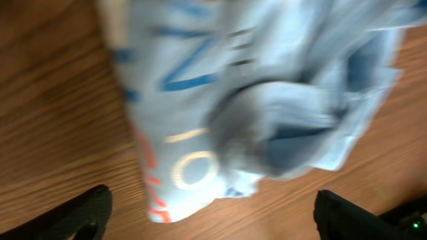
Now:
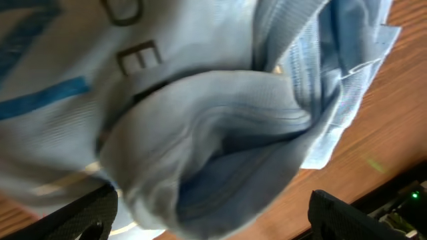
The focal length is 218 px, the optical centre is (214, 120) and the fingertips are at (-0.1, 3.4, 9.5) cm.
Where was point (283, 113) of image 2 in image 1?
[316, 114]
